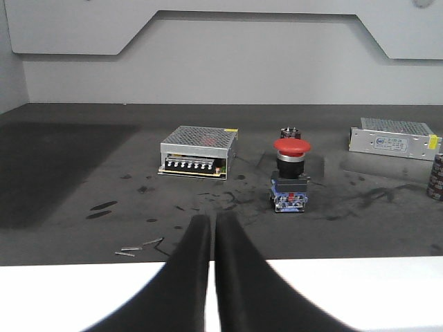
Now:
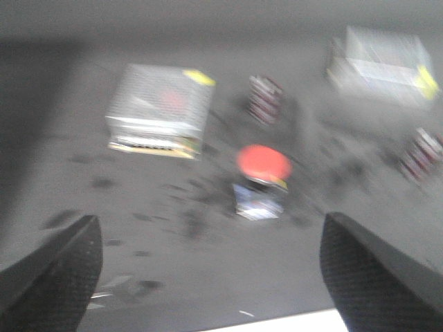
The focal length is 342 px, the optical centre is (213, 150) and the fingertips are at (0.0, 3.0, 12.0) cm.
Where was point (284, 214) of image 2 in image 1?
[317, 212]
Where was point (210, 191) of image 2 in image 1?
[243, 198]
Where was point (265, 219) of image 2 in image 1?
[298, 214]
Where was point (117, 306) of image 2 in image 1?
[145, 256]
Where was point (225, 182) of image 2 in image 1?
[257, 194]
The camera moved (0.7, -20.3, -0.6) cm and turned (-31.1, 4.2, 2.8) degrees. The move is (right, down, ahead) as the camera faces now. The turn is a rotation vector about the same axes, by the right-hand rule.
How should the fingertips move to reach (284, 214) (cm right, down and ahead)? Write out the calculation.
Same point in image 1: (317, 212)
Lens distortion: small
Corrected for the turn = (317, 212) rotated by (31.1, -4.2, -2.8) degrees = (293, 16)
Shift in y = 16 − 214 = -198 px
Pixels from centre = 16 − 150 = -134 px
Depth = (focal length × move down − pixels from centre × move ahead) ÷ shift = (342 × (-20.3) − (-134) × (-0.6)) ÷ (-198) = (-6942.6 − 80.4) ÷ (-198) = -7023 ÷ (-198) = 35.5 cm
Right of the camera = (x − centre x) × depth ÷ focal length = (284 − 213) × 35.5 ÷ 342 = 7.4 cm
Down from the camera = (y − centre y) × depth ÷ focal length = (214 − 150) × 35.5 ÷ 342 = 6.6 cm
Offset = (right, down, depth) − fingertips = (7.4, 6.6, 35.5) − (0.0, 3.0, 12.0) = (7.4, 3.6, 23.5) cm
Would the fingertips close on that exact spot? no
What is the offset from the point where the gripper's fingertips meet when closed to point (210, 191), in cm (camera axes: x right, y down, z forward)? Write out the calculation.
Same point in image 1: (243, 198)
Lens distortion: small
Corrected for the turn = (243, 198) rotated by (31.1, -4.2, -2.8) degrees = (216, 3)
Shift in y = 3 − 191 = -188 px
Pixels from centre = 3 − 150 = -147 px
Depth = (focal length × move down − pixels from centre × move ahead) ÷ shift = (342 × (-20.3) − (-147) × (-0.6)) ÷ (-188) = (-6942.6 − 88.2) ÷ (-188) = -7030.8 ÷ (-188) = 37.4 cm
Right of the camera = (x − centre x) × depth ÷ focal length = (210 − 213) × 37.4 ÷ 342 = -0.3 cm
Down from the camera = (y − centre y) × depth ÷ focal length = (191 − 150) × 37.4 ÷ 342 = 4.5 cm
Offset = (right, down, depth) − fingertips = (-0.3, 4.5, 37.4) − (0.0, 3.0, 12.0) = (-0.3, 1.5, 25.4) cm
Would the fingertips close on that exact spot? no
